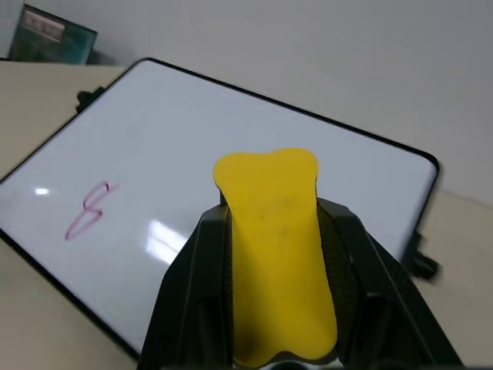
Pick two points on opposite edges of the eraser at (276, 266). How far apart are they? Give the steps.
Physical size ~ 6.2 cm
Opposite edges: (264, 152), (286, 351)
Apparent size = sqrt((286 - 264)**2 + (351 - 152)**2) = 200 px
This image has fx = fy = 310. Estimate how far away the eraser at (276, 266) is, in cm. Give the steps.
Distance = focal length * physical size / apparent size = 310 * 6.2 / 200 = 9.6 cm
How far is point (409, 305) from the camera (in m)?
0.06
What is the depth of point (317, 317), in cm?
7.9
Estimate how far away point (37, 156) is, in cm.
25.0
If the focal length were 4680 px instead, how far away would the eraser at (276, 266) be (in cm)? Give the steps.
Distance = focal length * physical size / apparent size = 4680 * 6.2 / 200 = 145.1 cm
